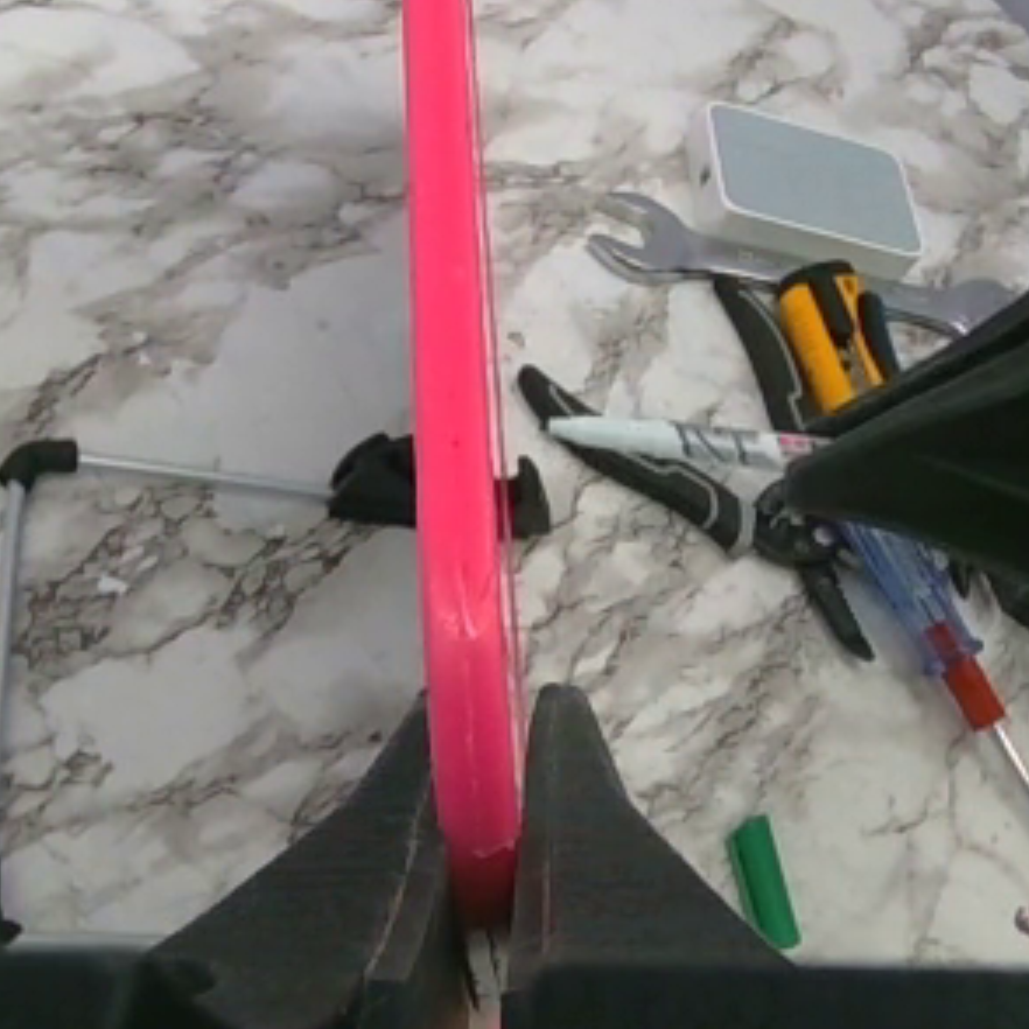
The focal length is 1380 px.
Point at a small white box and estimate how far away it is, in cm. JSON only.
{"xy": [792, 194], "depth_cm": 59.4}
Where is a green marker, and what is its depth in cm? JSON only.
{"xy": [754, 852], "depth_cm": 43.3}
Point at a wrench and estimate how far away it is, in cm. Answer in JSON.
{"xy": [670, 250], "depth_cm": 57.2}
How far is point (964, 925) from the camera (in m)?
0.458
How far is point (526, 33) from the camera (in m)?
0.619
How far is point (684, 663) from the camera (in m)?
0.471
